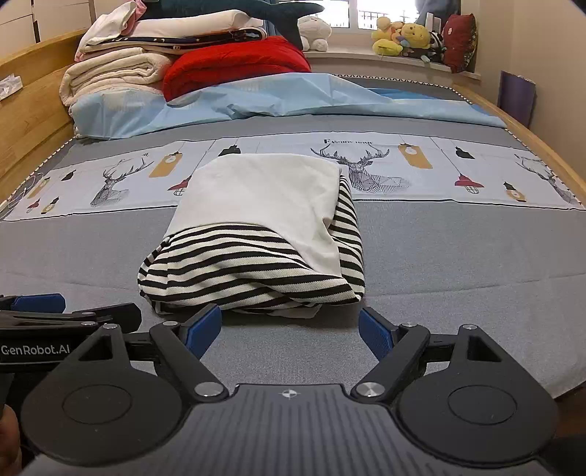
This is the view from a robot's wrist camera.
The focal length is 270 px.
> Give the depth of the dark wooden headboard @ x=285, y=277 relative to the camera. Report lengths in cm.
Not in the image.
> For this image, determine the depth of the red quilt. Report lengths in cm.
Around 79.8 centimetres.
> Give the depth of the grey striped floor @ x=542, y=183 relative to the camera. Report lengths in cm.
No grey striped floor in view.
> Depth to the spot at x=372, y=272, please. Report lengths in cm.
Around 37.3 centimetres.
